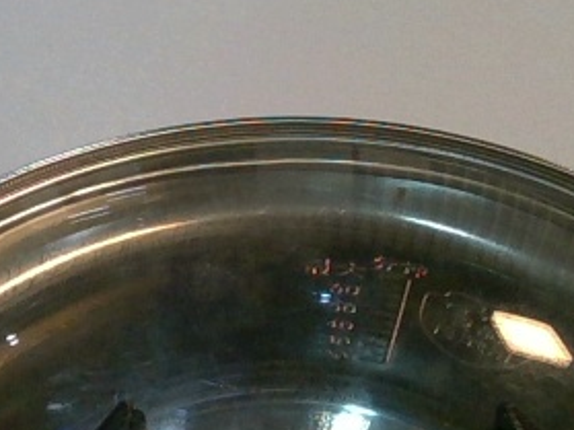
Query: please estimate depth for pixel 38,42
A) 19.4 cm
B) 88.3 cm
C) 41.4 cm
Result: C
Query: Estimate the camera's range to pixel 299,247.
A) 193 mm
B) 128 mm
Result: A
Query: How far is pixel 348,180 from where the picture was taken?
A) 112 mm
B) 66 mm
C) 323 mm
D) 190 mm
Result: D
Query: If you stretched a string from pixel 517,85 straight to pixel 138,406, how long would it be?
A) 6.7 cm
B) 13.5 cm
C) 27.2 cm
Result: C
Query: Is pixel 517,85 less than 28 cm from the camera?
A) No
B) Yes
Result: A
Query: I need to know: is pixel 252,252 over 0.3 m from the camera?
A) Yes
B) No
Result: B
